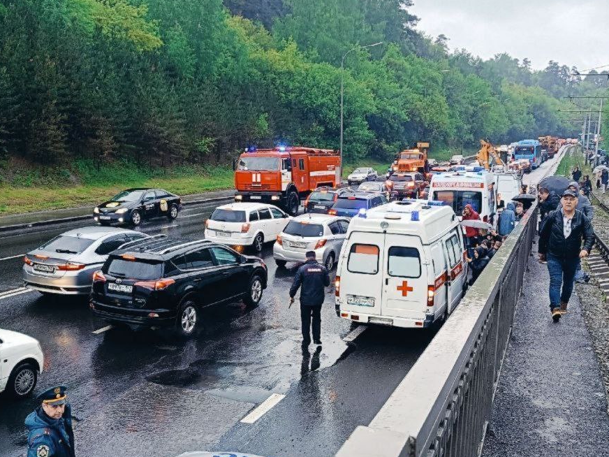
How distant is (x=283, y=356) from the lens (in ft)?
35.1

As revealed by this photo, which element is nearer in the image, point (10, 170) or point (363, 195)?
point (363, 195)

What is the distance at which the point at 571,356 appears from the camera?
24.7ft

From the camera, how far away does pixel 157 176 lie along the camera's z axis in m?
44.7

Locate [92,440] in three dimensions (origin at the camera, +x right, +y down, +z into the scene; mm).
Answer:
(-2567, 2566, 7374)

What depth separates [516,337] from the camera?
26.9 feet

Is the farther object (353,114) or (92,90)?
(353,114)

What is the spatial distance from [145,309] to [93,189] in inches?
1102

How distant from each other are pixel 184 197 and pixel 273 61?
28.3m

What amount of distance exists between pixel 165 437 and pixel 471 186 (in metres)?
14.5

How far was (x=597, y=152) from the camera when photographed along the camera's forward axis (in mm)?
67700

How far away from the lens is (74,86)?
1495 inches

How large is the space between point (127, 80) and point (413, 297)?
128 ft

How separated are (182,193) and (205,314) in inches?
1081

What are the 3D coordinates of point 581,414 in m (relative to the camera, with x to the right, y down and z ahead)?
(2.60, 1.75, 5.73)

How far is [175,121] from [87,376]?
37512 mm

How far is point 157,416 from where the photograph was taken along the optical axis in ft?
26.6

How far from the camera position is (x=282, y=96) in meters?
62.3

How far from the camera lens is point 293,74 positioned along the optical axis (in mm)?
63384

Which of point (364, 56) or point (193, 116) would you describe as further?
point (364, 56)

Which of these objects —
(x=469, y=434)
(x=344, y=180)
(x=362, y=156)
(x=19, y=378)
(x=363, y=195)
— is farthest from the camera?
(x=362, y=156)

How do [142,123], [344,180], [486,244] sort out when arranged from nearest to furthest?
[486,244]
[142,123]
[344,180]

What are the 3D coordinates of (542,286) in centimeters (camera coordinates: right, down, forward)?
(456, 112, 1186)
